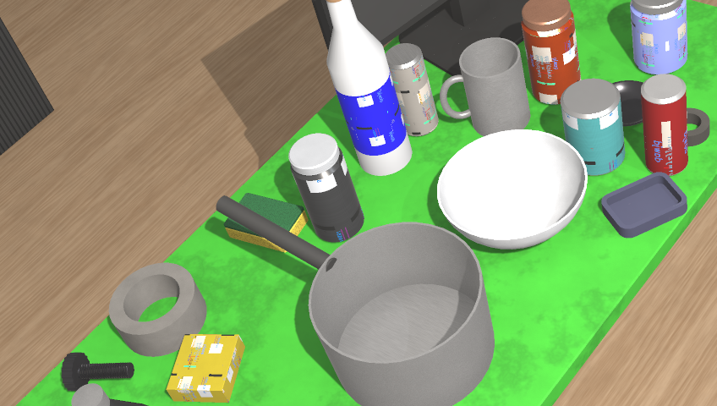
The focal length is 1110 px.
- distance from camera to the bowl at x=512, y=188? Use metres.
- approx. 1.46 metres
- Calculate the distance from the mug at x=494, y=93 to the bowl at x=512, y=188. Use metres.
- approx. 0.13 metres
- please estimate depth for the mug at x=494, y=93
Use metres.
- approx. 1.48 metres
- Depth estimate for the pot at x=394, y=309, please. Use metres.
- approx. 1.37 metres
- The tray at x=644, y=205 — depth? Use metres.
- approx. 1.39 metres
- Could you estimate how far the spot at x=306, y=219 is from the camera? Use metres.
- approx. 1.51 metres
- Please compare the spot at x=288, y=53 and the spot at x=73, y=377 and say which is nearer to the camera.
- the spot at x=73, y=377
